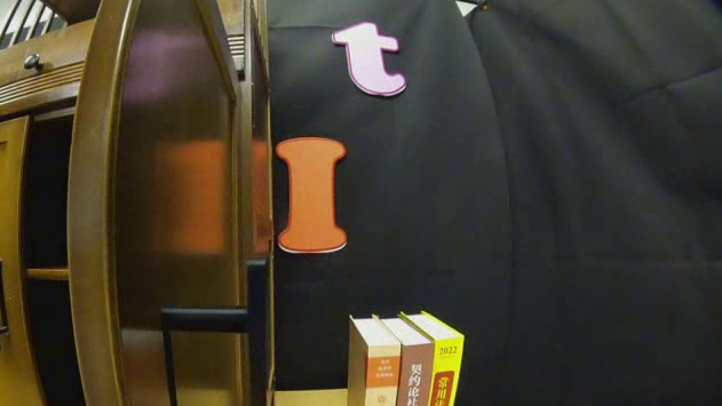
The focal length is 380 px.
I'd like the distance from the camera to pixel [421, 231]. (Unit: cm) Leave out the unit. Answer: 96.3
farther from camera: pixel [441, 404] or pixel [342, 365]? Answer: pixel [342, 365]
How much is the distance from pixel [441, 404] to pixel [95, 357] in cm? Leave out the unit. Answer: 45.4
Farther one, pixel [358, 90] or pixel [95, 357]? Answer: pixel [358, 90]
Compute the norm of the vector from pixel [421, 231] to pixel [358, 90]. (Unit: cm) Leave out the unit. Answer: 47.2
How far is pixel [80, 149] from me, looking through this camera in cm? Leave out the unit. Answer: 8.4
